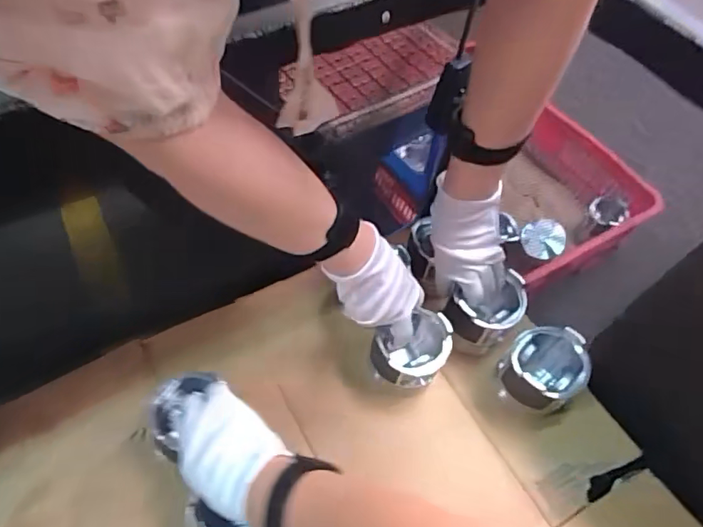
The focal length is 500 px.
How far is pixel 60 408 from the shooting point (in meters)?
0.556

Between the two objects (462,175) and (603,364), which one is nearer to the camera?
(462,175)

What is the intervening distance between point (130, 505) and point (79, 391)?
0.522 ft

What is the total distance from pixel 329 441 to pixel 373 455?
0.053 meters

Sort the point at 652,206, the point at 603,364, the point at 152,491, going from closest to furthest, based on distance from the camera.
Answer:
the point at 152,491, the point at 603,364, the point at 652,206

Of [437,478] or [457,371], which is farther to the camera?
[457,371]

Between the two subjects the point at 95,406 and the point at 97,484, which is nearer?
the point at 97,484

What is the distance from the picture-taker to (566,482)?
0.574m

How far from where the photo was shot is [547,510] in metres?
0.556

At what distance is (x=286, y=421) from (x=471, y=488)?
0.218 m

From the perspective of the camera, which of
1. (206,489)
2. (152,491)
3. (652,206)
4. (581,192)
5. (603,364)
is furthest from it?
(581,192)

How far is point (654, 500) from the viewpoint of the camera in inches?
22.49

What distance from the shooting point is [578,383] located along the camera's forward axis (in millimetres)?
565

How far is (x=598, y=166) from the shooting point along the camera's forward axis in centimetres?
116.0

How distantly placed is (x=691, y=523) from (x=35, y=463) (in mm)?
713

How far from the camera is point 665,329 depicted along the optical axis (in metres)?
0.559

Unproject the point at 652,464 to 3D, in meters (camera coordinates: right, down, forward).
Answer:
(0.326, 0.224, 0.578)

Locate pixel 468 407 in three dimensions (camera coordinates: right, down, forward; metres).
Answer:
(0.139, 0.178, 0.619)

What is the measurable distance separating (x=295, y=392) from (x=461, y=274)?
236mm

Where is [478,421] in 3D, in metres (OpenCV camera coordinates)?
(0.147, 0.191, 0.608)

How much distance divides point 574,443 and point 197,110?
1.838 feet

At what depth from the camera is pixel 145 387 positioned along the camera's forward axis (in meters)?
0.569

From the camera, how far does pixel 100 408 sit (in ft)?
1.825
